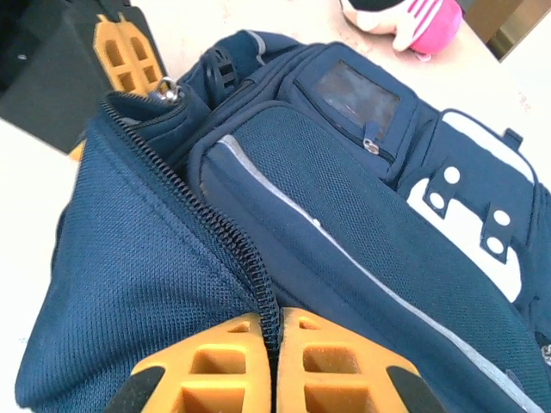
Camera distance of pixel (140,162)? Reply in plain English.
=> The camera sees pixel (140,162) at a depth of 95mm.
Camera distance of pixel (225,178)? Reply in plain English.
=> The camera sees pixel (225,178) at a depth of 168mm.
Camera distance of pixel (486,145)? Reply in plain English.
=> The camera sees pixel (486,145) at a depth of 337mm.
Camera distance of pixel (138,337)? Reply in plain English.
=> The camera sees pixel (138,337) at a depth of 92mm.
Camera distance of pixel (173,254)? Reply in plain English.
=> The camera sees pixel (173,254) at a depth of 92mm.
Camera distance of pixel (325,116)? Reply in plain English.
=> The camera sees pixel (325,116) at a depth of 296mm.
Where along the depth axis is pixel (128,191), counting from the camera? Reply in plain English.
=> Pixel (128,191) appears at a camera distance of 94mm.
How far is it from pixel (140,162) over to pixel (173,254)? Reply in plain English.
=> The 3D distance between pixel (140,162) and pixel (173,254) comes to 27mm.
